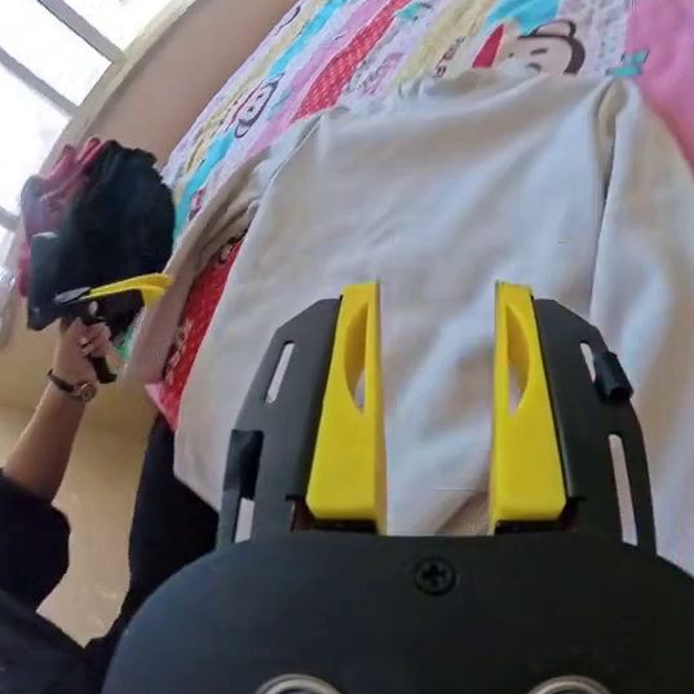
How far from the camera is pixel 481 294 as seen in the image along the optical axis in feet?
0.911

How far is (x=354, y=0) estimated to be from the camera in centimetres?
69.9

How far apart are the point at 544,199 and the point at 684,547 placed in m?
0.288

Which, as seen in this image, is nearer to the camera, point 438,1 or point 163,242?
point 438,1

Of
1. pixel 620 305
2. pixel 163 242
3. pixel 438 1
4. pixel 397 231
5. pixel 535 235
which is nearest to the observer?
pixel 620 305

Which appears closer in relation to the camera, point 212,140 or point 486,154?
point 486,154

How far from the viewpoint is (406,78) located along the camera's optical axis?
0.435 m

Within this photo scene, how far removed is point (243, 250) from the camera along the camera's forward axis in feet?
1.548

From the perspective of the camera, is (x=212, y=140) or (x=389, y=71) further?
(x=212, y=140)

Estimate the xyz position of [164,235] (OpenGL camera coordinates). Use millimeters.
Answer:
(-408, 224, -734)

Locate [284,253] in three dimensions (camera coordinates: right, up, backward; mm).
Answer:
(-79, 111, -436)

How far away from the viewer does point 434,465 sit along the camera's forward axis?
0.859ft

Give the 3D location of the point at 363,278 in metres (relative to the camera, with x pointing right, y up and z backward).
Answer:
(0.015, 0.067, -0.351)

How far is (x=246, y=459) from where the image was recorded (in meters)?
0.078

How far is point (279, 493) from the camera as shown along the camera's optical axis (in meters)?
0.070

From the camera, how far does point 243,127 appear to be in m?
0.730

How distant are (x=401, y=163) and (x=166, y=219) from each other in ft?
2.039

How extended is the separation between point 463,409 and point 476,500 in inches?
2.69

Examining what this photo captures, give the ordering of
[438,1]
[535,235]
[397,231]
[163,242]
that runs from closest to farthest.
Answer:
1. [535,235]
2. [397,231]
3. [438,1]
4. [163,242]

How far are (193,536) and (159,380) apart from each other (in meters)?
0.248

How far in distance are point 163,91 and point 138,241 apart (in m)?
0.965

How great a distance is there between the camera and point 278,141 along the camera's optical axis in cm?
51.5

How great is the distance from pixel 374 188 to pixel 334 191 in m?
0.059
